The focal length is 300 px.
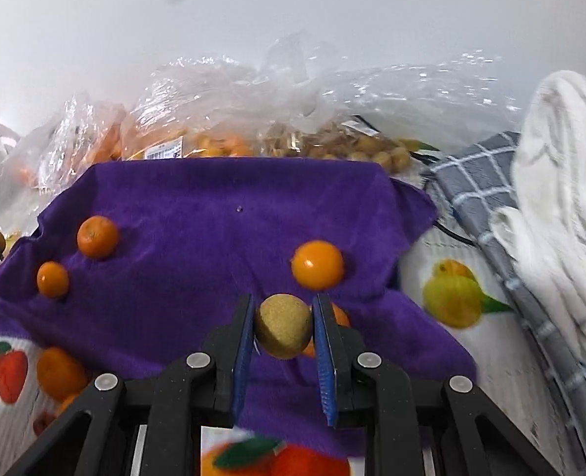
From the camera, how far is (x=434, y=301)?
198 millimetres

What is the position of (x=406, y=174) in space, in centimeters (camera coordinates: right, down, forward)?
(12.1, -6.7, 29.9)

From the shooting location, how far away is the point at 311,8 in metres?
0.282

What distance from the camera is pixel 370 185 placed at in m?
0.251

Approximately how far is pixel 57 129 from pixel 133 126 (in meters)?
0.139

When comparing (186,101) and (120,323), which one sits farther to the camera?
(186,101)

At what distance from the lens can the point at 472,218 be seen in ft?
0.693

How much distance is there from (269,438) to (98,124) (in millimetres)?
406

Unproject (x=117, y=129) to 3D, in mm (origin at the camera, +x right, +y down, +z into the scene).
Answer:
(-230, -141, 332)

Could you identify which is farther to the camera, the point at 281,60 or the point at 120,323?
the point at 281,60

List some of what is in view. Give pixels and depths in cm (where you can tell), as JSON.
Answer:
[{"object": "yellow-brown round fruit", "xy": [283, 326], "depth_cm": 10.4}, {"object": "white towel", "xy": [582, 235]}, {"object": "grey checked towel", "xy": [476, 196], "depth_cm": 22.2}]

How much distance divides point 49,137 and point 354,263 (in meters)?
0.436

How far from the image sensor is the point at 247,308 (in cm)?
10.3

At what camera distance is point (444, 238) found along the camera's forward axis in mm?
242

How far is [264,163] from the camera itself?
273 mm

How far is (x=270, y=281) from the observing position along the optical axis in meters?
0.214

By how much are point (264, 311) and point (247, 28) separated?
0.348 meters

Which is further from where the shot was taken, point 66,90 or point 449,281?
point 66,90
